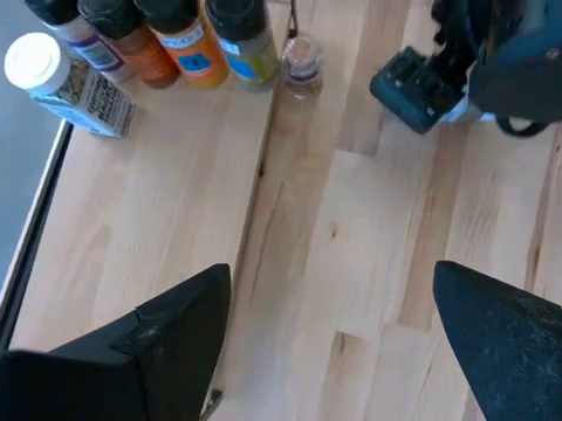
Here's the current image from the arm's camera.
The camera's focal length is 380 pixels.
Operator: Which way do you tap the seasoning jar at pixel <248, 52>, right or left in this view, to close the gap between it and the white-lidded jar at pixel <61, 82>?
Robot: Left.
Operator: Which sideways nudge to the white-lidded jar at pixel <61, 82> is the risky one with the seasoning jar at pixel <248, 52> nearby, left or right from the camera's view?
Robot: Right.
